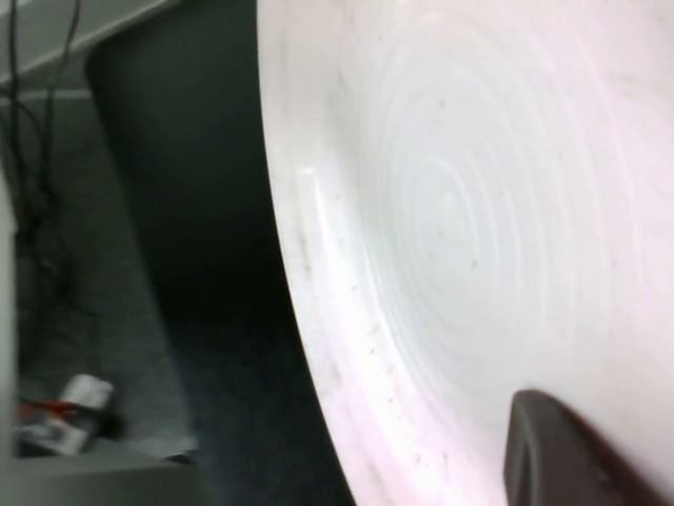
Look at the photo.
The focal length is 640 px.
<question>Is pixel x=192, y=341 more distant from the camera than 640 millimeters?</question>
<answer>nope</answer>
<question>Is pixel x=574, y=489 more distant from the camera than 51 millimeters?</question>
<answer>yep</answer>
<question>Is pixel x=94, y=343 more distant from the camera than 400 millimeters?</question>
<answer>yep</answer>
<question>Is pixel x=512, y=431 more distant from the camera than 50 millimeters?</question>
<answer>yep</answer>
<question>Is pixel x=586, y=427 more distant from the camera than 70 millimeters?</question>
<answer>yep</answer>
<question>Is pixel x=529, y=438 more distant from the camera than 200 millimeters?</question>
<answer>nope</answer>
